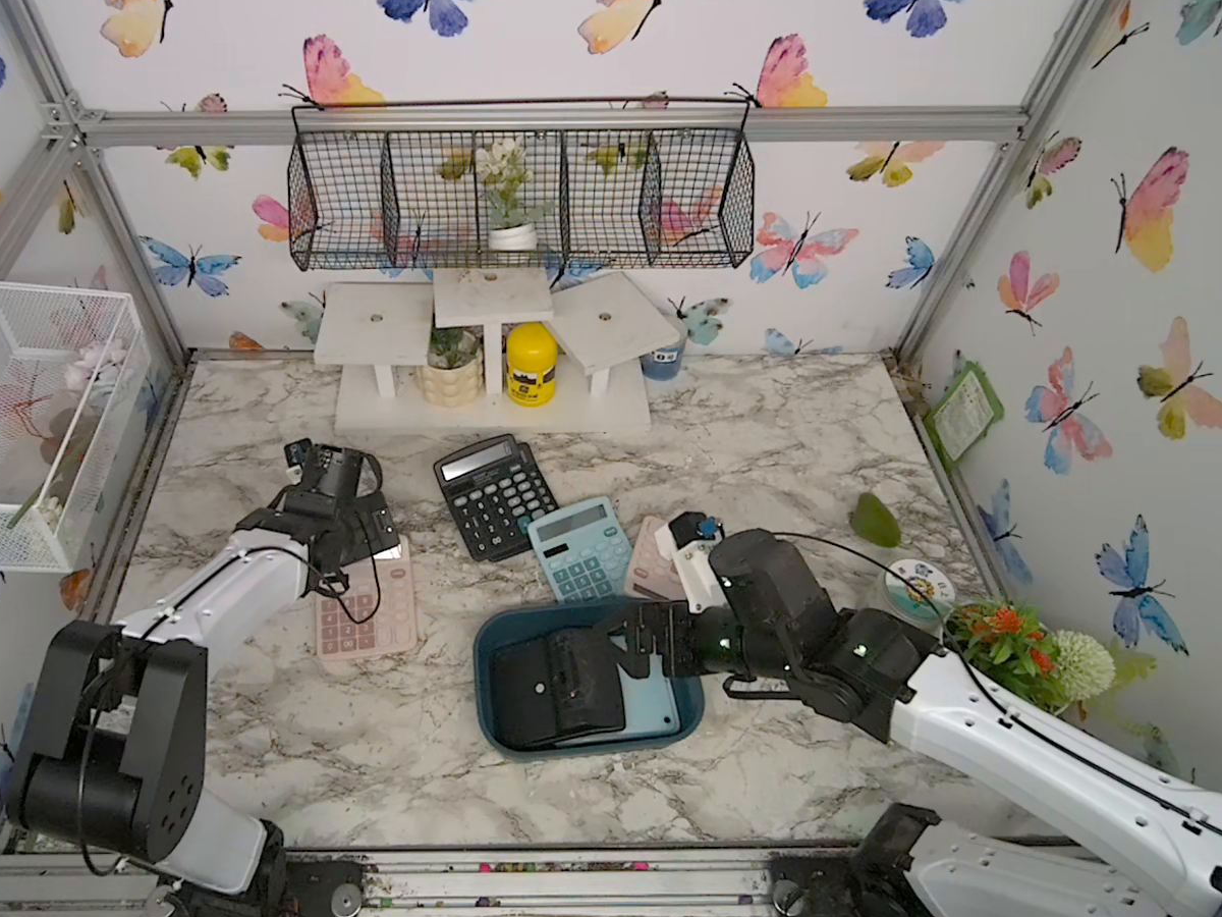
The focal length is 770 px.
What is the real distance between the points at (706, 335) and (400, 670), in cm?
69.3
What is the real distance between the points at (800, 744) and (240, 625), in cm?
63.6
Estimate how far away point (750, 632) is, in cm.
64.2
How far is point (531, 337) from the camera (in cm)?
106.4
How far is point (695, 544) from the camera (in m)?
0.706
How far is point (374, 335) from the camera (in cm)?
104.6
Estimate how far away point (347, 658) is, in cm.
91.0
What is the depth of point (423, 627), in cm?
92.5
